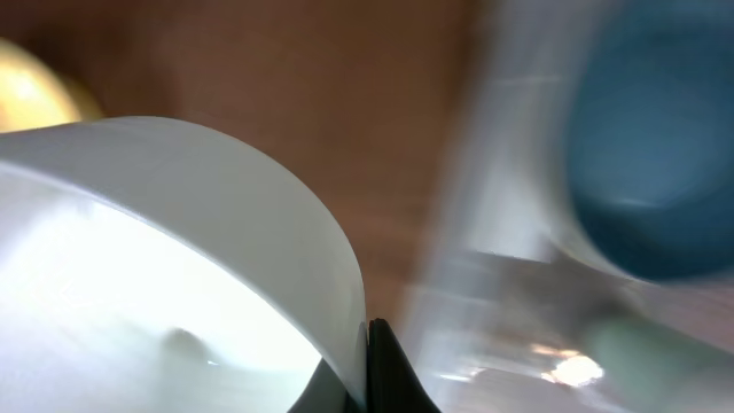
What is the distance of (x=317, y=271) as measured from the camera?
0.261ft

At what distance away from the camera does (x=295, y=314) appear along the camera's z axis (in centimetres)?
6.4

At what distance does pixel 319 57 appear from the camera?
0.874 feet

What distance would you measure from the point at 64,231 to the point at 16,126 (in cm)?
22.3

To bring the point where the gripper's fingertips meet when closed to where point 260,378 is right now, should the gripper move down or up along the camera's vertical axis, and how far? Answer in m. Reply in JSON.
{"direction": "down", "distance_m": 0.030}

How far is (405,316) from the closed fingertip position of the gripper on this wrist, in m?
0.222

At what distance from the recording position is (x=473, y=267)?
0.993 feet

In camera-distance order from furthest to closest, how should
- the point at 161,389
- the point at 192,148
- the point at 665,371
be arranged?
the point at 665,371
the point at 161,389
the point at 192,148

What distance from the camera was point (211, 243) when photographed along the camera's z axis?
0.063 m

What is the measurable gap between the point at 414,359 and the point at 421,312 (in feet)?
0.143

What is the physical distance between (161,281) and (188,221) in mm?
82

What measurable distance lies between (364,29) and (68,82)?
213 mm

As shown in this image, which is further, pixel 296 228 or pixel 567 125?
pixel 567 125

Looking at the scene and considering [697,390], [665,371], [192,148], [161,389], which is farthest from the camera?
[665,371]

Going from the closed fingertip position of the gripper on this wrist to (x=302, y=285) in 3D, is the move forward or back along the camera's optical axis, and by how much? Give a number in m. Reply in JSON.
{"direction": "back", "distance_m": 0.024}

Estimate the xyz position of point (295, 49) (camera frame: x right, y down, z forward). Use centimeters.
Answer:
(-5.2, -11.2, 26.5)

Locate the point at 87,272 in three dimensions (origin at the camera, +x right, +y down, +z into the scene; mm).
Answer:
(-94, 22, 124)

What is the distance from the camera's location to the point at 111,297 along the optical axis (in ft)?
0.426

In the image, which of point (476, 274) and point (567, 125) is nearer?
point (567, 125)

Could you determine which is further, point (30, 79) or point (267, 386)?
point (30, 79)

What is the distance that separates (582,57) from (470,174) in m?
0.118

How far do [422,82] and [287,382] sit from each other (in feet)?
0.718

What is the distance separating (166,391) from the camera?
133 millimetres

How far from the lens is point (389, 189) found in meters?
0.287

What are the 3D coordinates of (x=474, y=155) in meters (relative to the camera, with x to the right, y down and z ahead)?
(0.081, -0.040, 0.285)

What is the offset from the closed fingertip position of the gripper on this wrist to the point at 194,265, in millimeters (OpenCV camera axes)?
(-59, -14, 32)

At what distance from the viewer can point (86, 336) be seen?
5.01 inches
